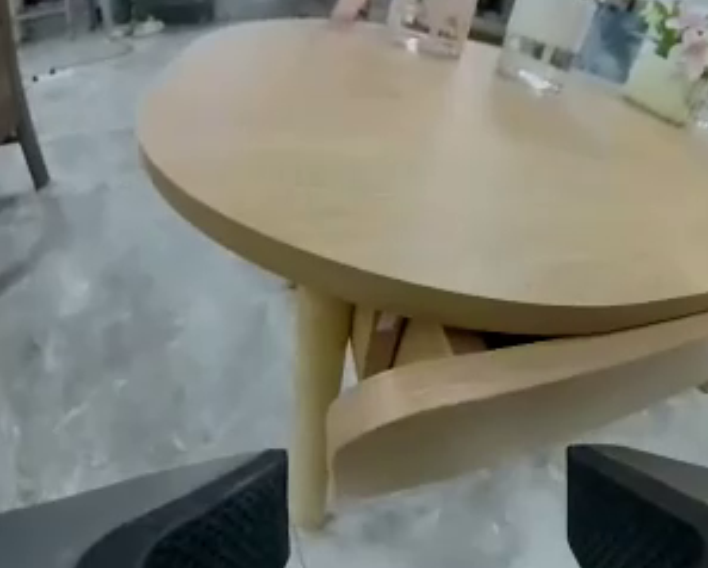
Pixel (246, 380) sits 56.1cm from the camera.
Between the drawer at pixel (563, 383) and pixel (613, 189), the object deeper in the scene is pixel (613, 189).
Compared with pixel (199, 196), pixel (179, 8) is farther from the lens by 226.0cm.
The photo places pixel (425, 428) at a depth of 10.5cm.
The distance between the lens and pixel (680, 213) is 15.4cm.
